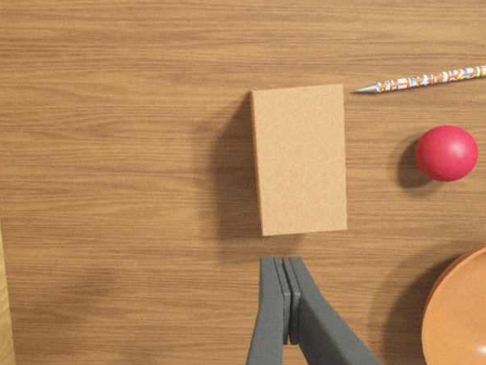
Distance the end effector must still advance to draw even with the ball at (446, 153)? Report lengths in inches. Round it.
6 inches.
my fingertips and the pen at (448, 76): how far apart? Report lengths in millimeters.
246 millimeters.
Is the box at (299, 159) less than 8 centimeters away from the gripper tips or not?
No.
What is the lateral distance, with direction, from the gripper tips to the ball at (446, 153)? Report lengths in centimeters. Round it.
Right by 14 centimeters.
